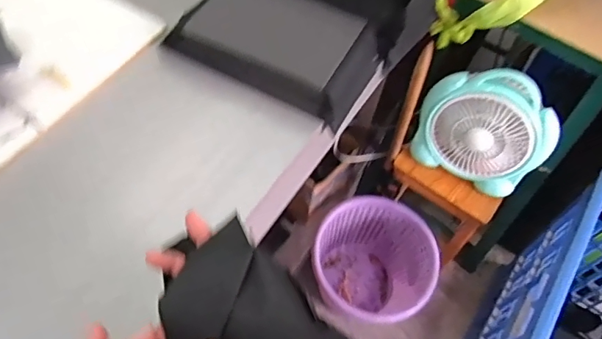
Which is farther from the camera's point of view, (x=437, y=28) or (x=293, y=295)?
(x=437, y=28)

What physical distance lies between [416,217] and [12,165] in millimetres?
801

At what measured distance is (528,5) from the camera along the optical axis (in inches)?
31.49

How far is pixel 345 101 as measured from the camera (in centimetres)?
67.3

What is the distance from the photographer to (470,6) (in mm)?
860

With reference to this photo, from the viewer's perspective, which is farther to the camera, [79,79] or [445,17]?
[445,17]

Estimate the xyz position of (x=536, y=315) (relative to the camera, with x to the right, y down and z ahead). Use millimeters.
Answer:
(406, 253, 829)

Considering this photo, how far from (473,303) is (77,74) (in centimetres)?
114.9

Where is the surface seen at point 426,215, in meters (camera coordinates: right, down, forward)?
(0.352, 0.128, 1.338)

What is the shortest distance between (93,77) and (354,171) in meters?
0.712

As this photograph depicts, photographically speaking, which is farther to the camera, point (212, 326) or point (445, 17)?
point (445, 17)

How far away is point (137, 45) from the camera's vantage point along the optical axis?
68.0 centimetres

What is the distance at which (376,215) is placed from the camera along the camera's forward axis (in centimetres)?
113.1

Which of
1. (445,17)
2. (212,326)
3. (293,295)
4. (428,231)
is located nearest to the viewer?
(212,326)

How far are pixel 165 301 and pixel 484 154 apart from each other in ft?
2.403

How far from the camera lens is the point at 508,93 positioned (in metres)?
0.839

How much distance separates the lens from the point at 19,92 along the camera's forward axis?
62.0cm

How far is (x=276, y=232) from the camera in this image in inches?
44.66

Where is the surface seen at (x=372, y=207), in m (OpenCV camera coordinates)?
(0.166, 0.090, 1.113)

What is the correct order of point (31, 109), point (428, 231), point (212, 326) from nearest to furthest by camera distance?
point (212, 326), point (31, 109), point (428, 231)

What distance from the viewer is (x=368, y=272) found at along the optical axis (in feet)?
4.129

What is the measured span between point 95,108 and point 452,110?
632 mm

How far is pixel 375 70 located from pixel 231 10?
0.236 m
